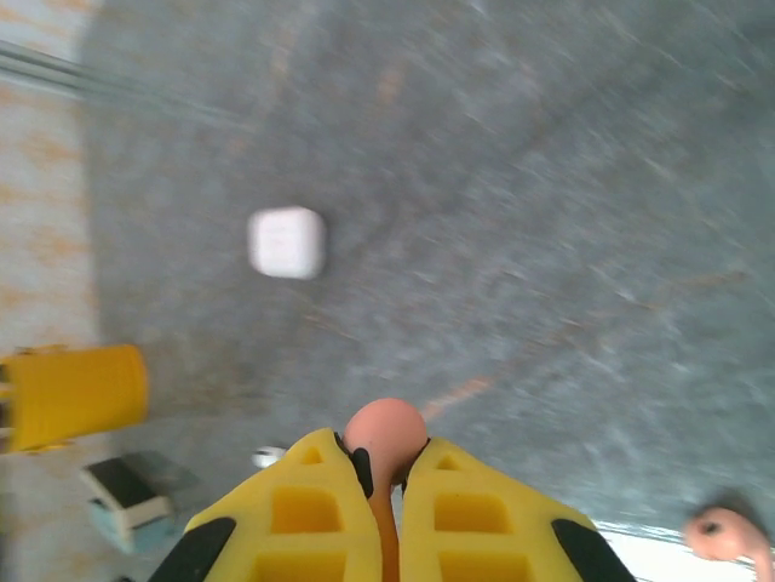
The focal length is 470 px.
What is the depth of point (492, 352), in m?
0.22
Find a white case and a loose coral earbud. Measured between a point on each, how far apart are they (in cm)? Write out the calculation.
White case: pixel (287, 243), depth ~ 29.7 cm
Loose coral earbud: pixel (727, 534), depth ~ 15.4 cm
Difference in the image plane ~ 20.6 cm
Depth difference = 29.7 - 15.4 = 14.3 cm
Straight-line distance = sqrt(difference in the image plane**2 + depth difference**2) = sqrt(20.6**2 + 14.3**2) = 25.1 cm
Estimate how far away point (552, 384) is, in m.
0.20
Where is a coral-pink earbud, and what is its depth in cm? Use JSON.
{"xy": [385, 434], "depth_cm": 8.4}
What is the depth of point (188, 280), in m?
0.43
